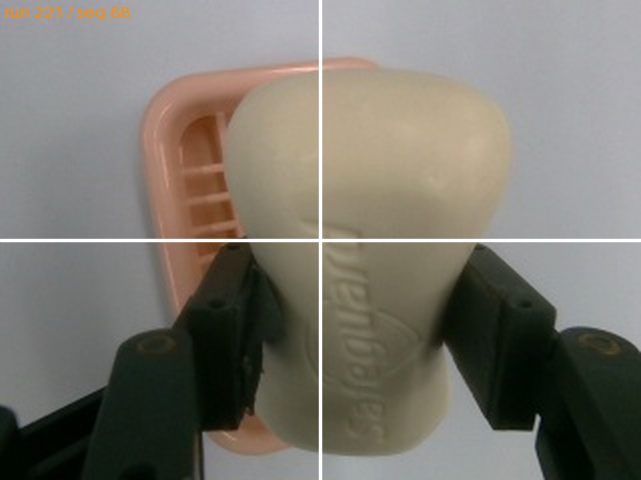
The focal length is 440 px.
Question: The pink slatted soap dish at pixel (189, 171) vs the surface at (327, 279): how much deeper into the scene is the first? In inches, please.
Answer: 2 in

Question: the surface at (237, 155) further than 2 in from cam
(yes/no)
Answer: yes

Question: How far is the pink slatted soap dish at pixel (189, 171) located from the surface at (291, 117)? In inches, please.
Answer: 3 in

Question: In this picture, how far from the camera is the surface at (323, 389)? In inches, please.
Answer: 4 in

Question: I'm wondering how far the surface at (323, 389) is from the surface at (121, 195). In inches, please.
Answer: 4 in

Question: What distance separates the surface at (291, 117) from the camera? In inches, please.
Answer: 3 in

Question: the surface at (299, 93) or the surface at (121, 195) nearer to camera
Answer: the surface at (299, 93)

